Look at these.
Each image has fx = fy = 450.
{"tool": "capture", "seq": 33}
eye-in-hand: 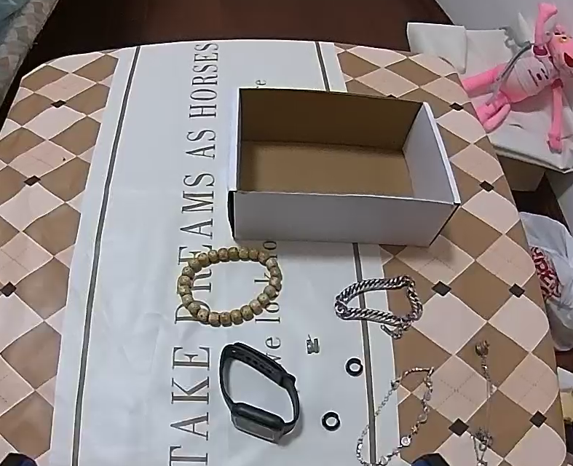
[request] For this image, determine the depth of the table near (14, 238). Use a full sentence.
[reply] Judging by eye, the table near (14, 238) is 362 millimeters from the camera.
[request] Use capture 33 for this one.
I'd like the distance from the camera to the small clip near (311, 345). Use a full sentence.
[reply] The image puts the small clip near (311, 345) at a depth of 337 millimeters.
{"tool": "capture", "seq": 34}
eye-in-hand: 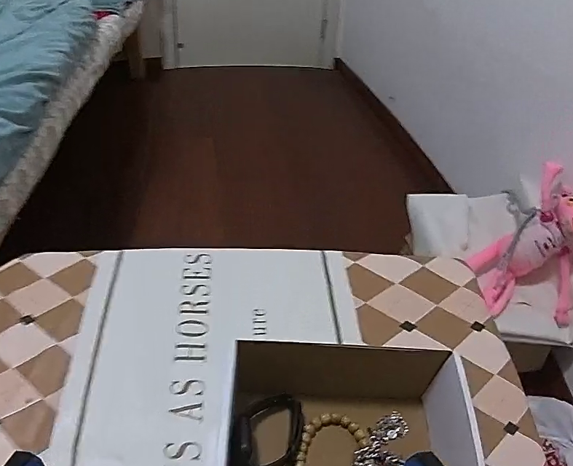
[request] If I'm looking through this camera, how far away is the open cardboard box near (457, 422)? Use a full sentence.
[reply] The depth at the open cardboard box near (457, 422) is 294 millimeters.
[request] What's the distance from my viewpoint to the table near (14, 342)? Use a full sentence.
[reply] The z-distance from the camera to the table near (14, 342) is 361 millimeters.
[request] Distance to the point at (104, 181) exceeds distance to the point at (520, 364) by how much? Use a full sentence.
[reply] The camera's distance to the point at (104, 181) is greater than its distance to the point at (520, 364) by 555 millimeters.
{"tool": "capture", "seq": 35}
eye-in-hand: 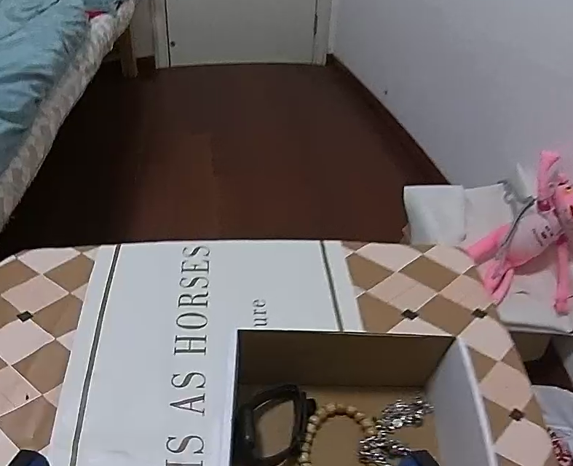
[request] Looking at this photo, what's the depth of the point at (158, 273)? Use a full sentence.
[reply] The camera is separated from the point at (158, 273) by 439 millimeters.
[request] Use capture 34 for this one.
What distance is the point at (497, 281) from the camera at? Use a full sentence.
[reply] Judging by eye, the point at (497, 281) is 858 millimeters from the camera.
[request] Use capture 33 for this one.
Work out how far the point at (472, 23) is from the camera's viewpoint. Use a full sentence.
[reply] Judging by eye, the point at (472, 23) is 1196 millimeters from the camera.
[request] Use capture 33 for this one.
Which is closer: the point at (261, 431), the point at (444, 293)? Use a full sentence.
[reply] From the camera's viewpoint, the closer of the point at (261, 431) and the point at (444, 293) is the point at (261, 431).
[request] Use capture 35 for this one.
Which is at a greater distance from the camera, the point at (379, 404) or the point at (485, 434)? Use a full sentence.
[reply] Depth comparison of the point at (379, 404) and the point at (485, 434): the farther is the point at (379, 404).
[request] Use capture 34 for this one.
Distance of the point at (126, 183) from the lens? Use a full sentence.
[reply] The depth at the point at (126, 183) is 1382 millimeters.
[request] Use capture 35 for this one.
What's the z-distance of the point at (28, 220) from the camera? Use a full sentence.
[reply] The distance from the camera to the point at (28, 220) is 1195 millimeters.
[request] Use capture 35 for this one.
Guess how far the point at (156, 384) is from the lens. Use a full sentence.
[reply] The camera is separated from the point at (156, 384) by 339 millimeters.
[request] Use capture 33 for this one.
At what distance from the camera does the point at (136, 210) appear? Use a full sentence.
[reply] Seen from the camera, the point at (136, 210) lies at a depth of 387 millimeters.
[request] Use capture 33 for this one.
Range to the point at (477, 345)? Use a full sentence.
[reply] In camera coordinates, the point at (477, 345) has a depth of 349 millimeters.
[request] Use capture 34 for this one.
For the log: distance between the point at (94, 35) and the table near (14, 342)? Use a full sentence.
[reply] Between the point at (94, 35) and the table near (14, 342), the distance is 1118 millimeters.
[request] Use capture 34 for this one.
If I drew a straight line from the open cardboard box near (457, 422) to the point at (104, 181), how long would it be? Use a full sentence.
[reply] The vector from the open cardboard box near (457, 422) to the point at (104, 181) has a length of 1345 millimeters.
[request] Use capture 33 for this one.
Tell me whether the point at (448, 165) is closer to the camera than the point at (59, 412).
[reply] No
